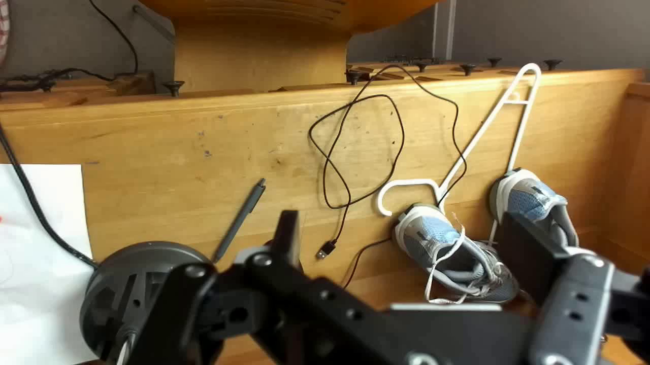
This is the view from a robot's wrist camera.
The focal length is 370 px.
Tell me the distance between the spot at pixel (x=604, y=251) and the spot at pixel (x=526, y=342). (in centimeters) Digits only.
81.4
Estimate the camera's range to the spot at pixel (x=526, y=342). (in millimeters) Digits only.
78
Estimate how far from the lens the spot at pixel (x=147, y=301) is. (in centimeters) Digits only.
44.2
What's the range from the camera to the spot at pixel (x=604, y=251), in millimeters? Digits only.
719
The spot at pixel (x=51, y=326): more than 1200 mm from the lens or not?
no
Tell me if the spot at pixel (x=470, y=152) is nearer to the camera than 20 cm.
no
